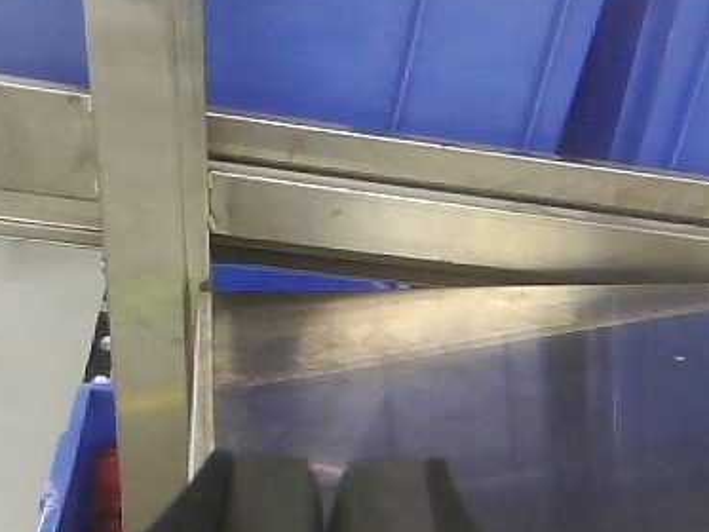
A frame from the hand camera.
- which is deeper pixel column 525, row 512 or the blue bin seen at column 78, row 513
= blue bin seen at column 78, row 513
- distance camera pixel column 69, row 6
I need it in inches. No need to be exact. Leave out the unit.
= 24
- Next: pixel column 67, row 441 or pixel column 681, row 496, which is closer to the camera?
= pixel column 681, row 496
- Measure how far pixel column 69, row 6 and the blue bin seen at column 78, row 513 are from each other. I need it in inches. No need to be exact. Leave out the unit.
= 19
